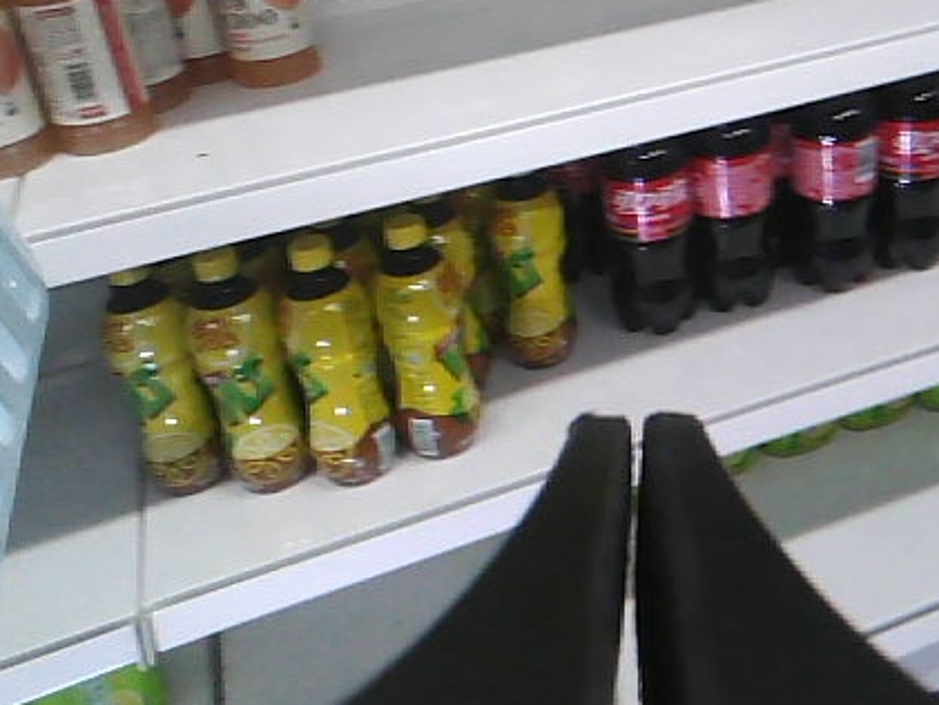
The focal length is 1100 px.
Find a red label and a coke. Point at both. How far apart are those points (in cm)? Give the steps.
Red label: at (730, 186), depth ~ 97.0 cm
Coke: at (917, 137), depth ~ 99.9 cm
Offset in the image plane ~ 17.8 cm
Depth offset = 99.9 - 97.0 = 2.9 cm
Distance = sqrt(offset in the image plane**2 + depth offset**2) = sqrt(17.8**2 + 2.9**2) = 18.0 cm
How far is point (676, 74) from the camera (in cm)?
78.8
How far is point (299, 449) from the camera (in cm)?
87.4
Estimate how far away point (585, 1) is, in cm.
96.3
